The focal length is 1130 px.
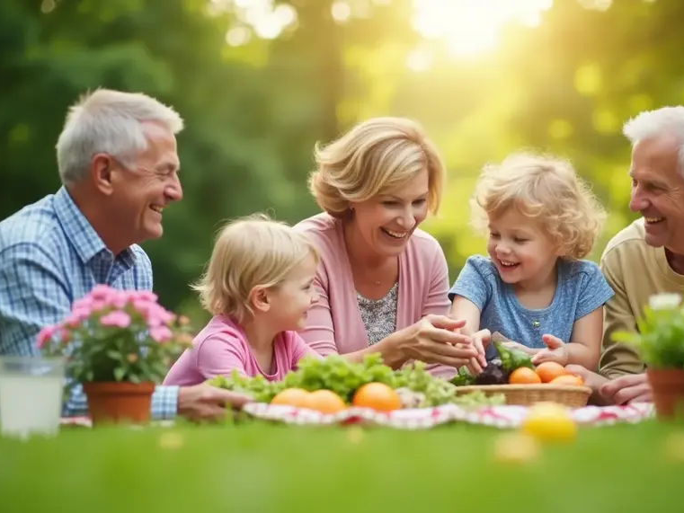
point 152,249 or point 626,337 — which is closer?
point 626,337

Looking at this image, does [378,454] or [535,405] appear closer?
[378,454]

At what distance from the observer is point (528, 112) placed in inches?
571

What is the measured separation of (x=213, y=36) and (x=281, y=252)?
1636 centimetres

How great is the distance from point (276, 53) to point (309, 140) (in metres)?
2.38

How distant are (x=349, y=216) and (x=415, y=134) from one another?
61 centimetres

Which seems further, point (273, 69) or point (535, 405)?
point (273, 69)

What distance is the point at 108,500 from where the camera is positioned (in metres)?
2.65

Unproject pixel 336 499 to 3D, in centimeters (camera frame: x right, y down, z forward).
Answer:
(-1, 55, 259)

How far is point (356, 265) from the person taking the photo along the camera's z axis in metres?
6.27

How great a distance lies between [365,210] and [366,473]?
322cm

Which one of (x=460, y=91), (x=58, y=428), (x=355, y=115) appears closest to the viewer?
(x=58, y=428)

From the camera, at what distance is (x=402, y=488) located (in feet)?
8.93

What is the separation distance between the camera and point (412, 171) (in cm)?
587

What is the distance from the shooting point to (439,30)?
21.5m

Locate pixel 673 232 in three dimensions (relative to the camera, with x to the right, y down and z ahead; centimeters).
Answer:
(170, -12, 575)

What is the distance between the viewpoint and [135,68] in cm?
1787

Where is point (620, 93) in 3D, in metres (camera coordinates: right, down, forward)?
(3.12, -1.82, 12.60)

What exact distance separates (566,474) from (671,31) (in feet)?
31.7

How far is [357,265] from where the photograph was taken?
20.5 ft

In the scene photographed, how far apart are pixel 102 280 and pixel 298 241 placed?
3.31ft

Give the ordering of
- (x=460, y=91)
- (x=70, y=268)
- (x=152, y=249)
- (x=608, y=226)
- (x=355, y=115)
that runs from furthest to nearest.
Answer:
(x=460, y=91)
(x=608, y=226)
(x=355, y=115)
(x=152, y=249)
(x=70, y=268)

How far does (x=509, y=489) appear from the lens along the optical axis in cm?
266
